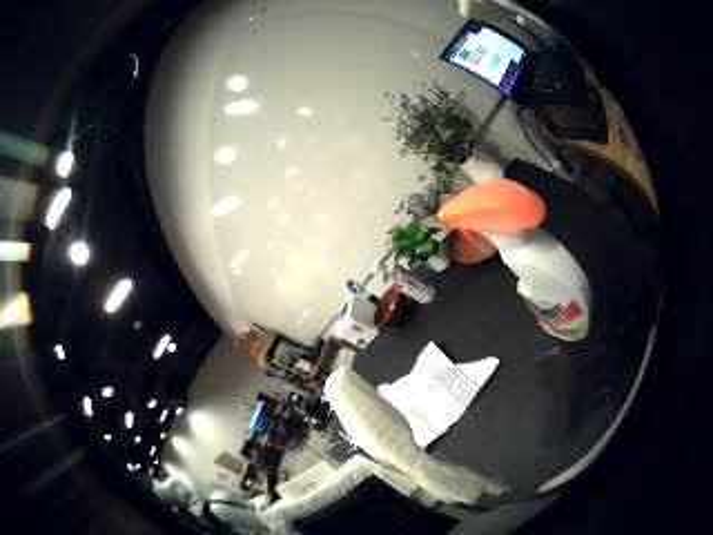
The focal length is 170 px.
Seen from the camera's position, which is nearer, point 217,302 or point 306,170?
point 306,170

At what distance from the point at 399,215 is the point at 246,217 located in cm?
96.4

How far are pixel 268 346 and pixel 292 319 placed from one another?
0.827m

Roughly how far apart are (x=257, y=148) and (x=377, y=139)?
597mm

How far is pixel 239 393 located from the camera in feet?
12.467

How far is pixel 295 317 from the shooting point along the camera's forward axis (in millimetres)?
1695

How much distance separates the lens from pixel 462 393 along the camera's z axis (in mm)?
235

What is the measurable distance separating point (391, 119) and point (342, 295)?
3.479 ft

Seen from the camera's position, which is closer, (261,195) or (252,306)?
(261,195)

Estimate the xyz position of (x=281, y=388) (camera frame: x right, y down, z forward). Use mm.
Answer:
(-2337, 4032, 4380)

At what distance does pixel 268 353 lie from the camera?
2107 mm

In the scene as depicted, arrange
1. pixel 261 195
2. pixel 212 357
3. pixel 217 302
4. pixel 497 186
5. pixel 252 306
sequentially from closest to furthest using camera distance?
pixel 497 186
pixel 261 195
pixel 252 306
pixel 217 302
pixel 212 357

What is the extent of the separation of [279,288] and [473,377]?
1.475m

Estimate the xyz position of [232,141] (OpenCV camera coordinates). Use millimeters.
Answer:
(-662, -672, 649)

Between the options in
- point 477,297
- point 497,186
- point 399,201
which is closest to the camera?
point 497,186

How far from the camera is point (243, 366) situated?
453.2 centimetres

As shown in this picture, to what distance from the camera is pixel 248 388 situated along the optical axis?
13.209 feet

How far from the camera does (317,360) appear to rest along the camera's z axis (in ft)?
5.239

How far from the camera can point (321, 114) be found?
51.5 centimetres

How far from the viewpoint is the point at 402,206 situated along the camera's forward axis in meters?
0.600

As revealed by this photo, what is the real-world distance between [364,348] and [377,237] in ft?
1.943

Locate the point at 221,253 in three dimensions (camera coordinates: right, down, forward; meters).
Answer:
(-1.276, -0.111, 1.356)

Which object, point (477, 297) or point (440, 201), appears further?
point (440, 201)
